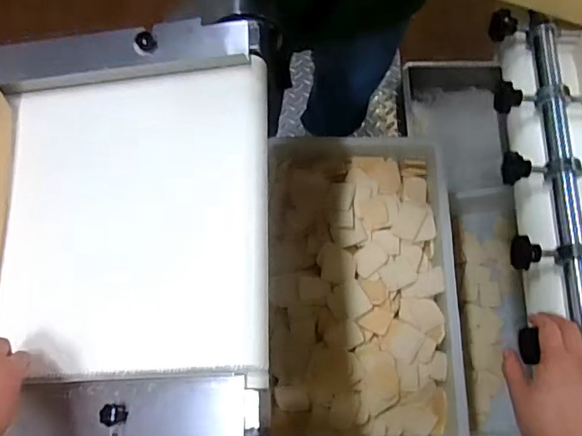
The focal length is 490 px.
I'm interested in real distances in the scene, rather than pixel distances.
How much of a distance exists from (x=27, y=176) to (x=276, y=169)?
0.50m

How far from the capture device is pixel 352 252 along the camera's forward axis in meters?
1.07

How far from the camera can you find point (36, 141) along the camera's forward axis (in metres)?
0.70

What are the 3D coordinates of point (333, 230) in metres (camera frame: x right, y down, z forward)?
(0.092, 0.029, 1.052)

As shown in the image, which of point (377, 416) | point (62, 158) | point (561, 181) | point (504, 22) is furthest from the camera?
point (377, 416)

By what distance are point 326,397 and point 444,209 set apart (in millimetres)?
470

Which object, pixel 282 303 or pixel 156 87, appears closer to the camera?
pixel 156 87

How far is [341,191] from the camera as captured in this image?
109.1 cm

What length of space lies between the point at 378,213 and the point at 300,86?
77.8cm

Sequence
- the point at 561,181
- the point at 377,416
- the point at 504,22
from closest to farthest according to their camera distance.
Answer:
the point at 561,181, the point at 504,22, the point at 377,416

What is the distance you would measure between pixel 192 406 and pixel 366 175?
72.2 cm

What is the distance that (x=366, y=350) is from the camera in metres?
0.99

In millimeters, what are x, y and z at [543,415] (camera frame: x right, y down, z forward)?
(211, 164, 394)

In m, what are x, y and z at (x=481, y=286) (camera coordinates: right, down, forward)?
(0.553, 0.198, 1.392)

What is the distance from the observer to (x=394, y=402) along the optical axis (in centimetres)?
99.0

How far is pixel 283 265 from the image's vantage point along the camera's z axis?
1.02 m

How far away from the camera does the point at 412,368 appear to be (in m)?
1.00

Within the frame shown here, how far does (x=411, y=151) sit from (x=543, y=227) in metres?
0.62

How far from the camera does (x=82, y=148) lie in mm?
701

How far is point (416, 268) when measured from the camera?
1069mm

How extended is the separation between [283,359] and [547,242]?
1.980 ft

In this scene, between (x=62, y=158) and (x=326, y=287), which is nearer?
(x=62, y=158)

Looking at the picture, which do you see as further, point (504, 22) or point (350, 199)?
point (350, 199)
